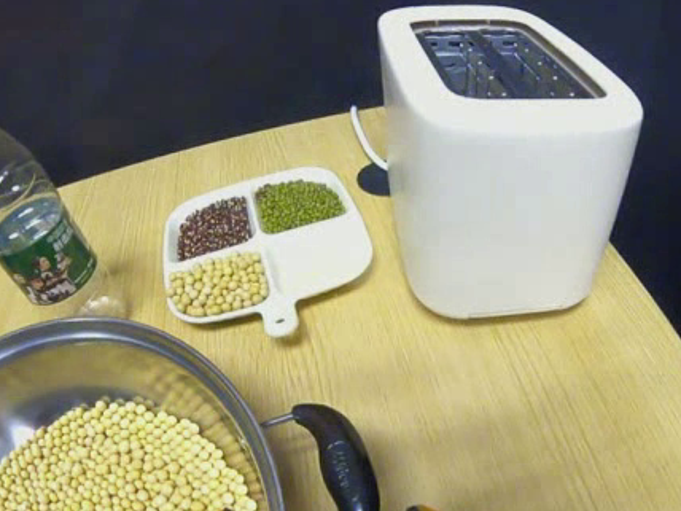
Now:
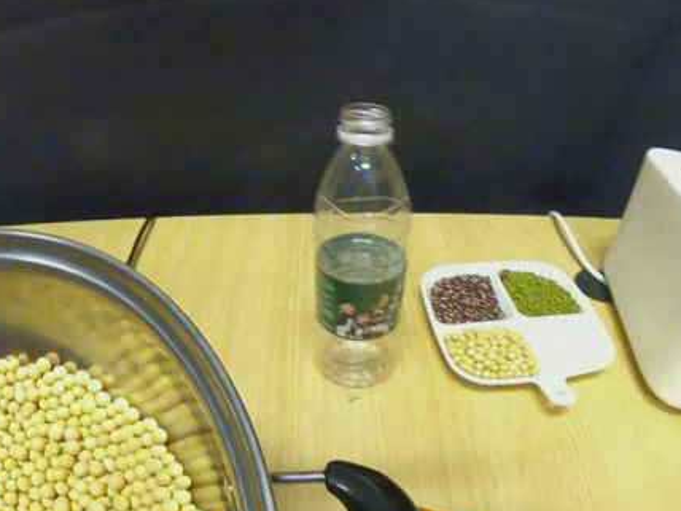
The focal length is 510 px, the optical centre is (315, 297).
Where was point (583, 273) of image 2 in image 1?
[369, 166]
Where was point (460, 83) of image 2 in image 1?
[207, 5]
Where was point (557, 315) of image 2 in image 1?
[311, 224]
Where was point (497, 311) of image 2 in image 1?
[243, 234]
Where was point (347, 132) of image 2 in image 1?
out of view
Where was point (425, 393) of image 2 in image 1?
hidden
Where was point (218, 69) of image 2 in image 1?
out of view
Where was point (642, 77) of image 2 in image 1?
out of view
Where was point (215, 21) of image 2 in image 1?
out of view
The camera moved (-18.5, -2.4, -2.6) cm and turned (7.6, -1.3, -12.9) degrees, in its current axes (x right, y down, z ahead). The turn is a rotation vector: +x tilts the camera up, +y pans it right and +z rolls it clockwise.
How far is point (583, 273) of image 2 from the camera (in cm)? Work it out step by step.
Same point in image 1: (369, 166)
Lens distortion: too large to triangulate
Estimated depth: about 45.2 cm
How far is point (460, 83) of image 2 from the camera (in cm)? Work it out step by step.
Same point in image 1: (207, 5)
Lens distortion: too large to triangulate
Estimated depth: about 49.4 cm
